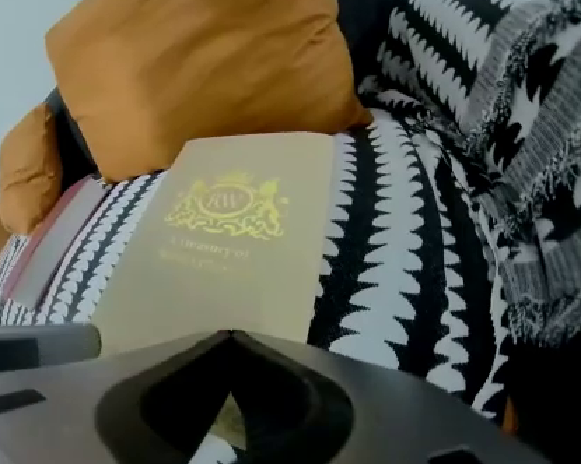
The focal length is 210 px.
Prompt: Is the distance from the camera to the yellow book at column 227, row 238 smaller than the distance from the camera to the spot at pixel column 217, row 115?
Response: yes

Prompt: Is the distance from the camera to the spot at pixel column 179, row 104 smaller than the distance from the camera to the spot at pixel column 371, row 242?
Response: no

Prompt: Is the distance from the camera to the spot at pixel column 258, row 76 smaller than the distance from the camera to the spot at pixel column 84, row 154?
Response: yes

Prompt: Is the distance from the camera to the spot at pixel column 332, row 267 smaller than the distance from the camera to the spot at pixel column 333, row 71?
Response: yes

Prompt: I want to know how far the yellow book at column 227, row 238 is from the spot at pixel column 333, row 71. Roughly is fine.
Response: 223 millimetres

